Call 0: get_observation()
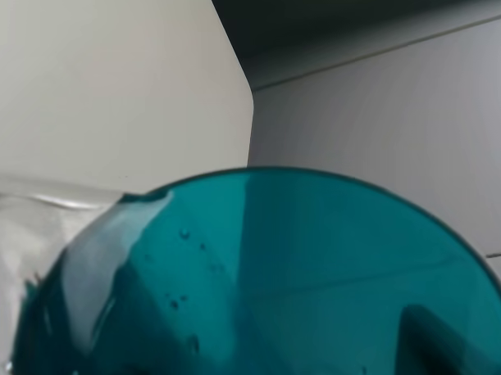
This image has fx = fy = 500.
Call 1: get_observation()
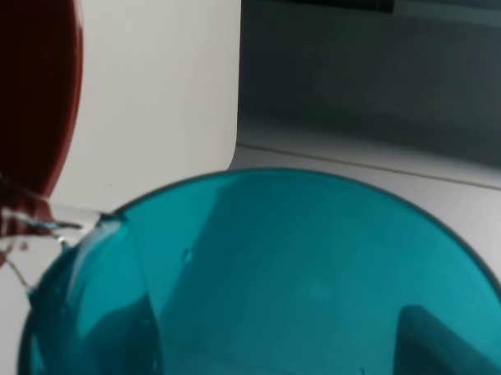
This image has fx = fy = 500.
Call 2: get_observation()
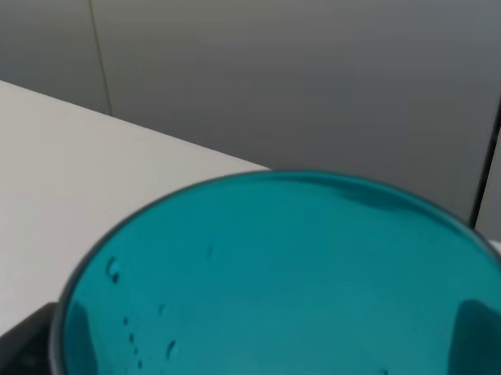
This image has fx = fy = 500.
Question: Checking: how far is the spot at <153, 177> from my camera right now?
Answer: 30.7 centimetres.

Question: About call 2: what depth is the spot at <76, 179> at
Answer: 30.7 centimetres.

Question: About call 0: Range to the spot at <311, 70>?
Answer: 67.6 centimetres.

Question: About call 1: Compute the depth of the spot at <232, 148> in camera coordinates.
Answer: 60.8 centimetres.

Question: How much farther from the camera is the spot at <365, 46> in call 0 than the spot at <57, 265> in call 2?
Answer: 40.4 centimetres.

